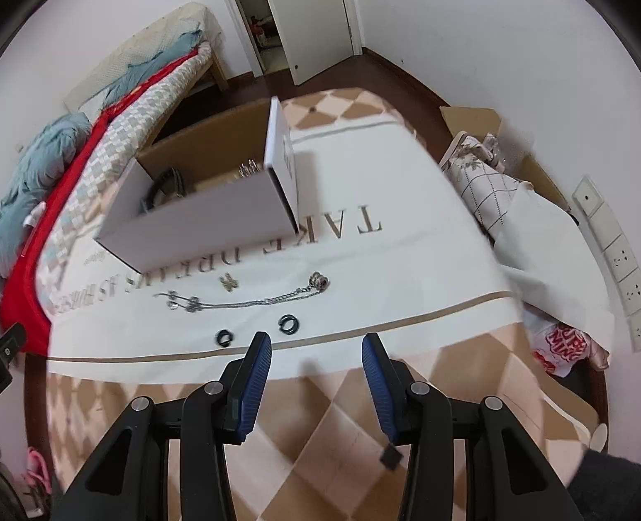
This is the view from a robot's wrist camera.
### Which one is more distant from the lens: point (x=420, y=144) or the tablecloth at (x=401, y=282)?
Point (x=420, y=144)

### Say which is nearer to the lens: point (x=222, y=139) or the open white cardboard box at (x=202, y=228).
The open white cardboard box at (x=202, y=228)

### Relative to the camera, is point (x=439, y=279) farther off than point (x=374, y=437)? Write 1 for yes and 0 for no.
1

